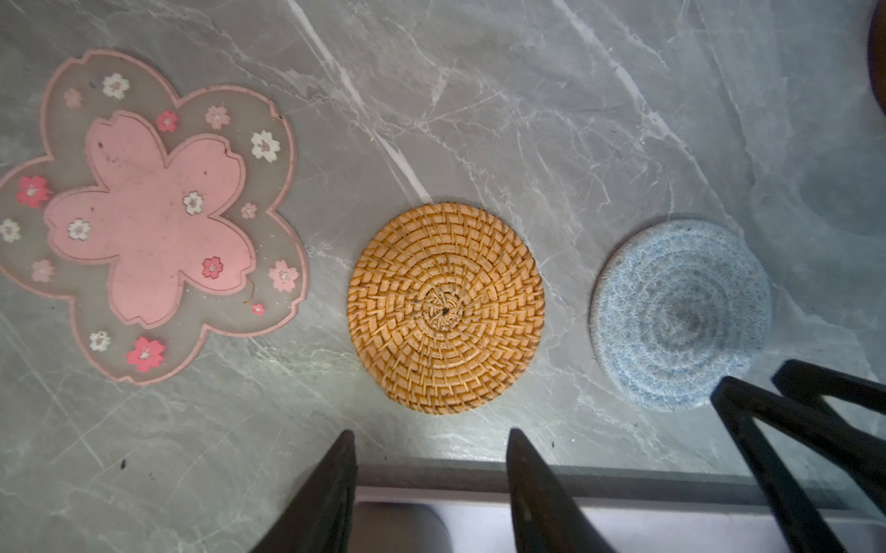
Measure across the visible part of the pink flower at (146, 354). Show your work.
Physical size ~ 1.8 cm
Edges: (137, 369), (155, 340)
Size in pixels = sqrt((155 - 137)**2 + (369 - 340)**2) = 34 px
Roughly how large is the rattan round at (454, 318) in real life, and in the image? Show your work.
Physical size ~ 10.7 cm
Edges: (382, 229), (509, 386)
Size in pixels = sqrt((509 - 382)**2 + (386 - 229)**2) = 202 px
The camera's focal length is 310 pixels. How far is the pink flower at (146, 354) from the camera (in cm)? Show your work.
Distance from the camera = focal length * physical size / size in pixels = 310 * 1.8 / 34 = 16.4 cm
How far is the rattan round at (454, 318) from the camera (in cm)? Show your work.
Distance from the camera = focal length * physical size / size in pixels = 310 * 10.7 / 202 = 16.4 cm
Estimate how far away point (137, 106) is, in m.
0.155
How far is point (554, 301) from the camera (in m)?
0.178
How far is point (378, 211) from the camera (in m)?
0.168
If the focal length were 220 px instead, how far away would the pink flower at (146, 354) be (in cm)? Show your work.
Distance from the camera = focal length * physical size / size in pixels = 220 * 1.8 / 34 = 11.6 cm
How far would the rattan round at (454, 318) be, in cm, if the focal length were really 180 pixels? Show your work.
Distance from the camera = focal length * physical size / size in pixels = 180 * 10.7 / 202 = 9.5 cm
